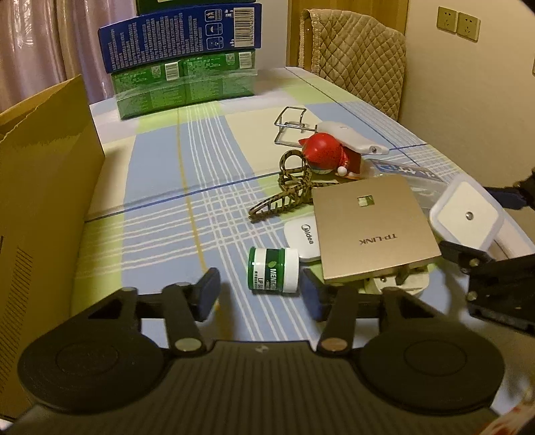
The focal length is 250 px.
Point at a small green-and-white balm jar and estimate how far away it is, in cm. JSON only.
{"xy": [273, 271], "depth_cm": 15.7}
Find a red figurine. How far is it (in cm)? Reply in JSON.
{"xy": [323, 157], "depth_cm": 24.8}
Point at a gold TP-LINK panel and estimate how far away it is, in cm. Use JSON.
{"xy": [371, 228], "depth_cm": 17.1}
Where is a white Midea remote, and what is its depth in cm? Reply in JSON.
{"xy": [303, 239], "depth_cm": 19.2}
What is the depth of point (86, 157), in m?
0.24
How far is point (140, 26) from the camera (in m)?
0.28
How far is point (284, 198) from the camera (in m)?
0.22
